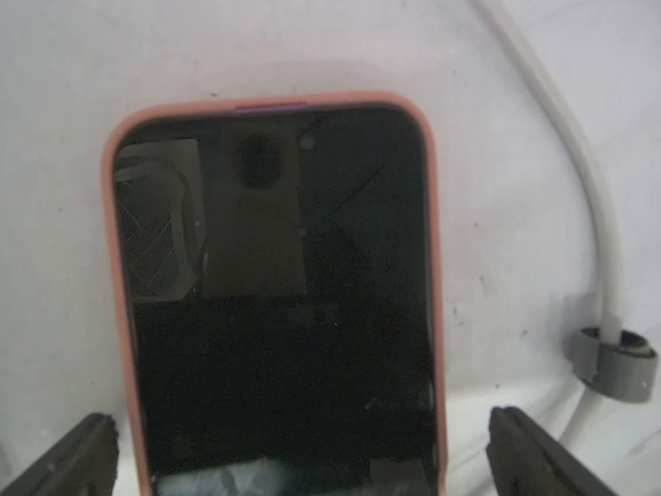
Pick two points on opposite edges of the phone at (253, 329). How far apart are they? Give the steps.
True span ~ 7.3 cm
Edges: (120, 337), (441, 319)
Span in pixels = sqrt((441 - 120)**2 + (337 - 319)**2) = 322 px
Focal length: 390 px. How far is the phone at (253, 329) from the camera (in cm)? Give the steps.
Distance = focal length * true span / span in pixels = 390 * 7.3 / 322 = 8.8 cm
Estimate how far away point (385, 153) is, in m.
0.086
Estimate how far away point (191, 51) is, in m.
0.088
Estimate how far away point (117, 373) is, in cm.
9.6
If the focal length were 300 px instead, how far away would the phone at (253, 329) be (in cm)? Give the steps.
Distance = focal length * true span / span in pixels = 300 * 7.3 / 322 = 6.8 cm
